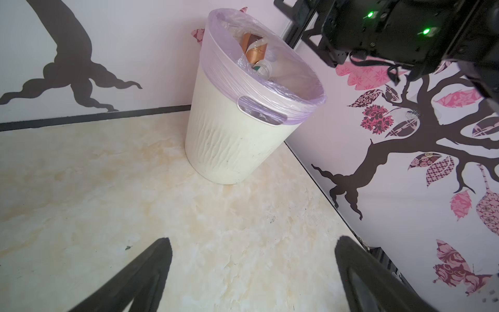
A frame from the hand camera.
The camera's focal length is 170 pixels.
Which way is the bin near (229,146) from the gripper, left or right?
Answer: Left
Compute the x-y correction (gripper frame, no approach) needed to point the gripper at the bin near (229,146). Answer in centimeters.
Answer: Left 4.2 centimeters; down 6.5 centimeters
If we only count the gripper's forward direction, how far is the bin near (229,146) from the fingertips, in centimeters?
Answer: 25.3 centimeters
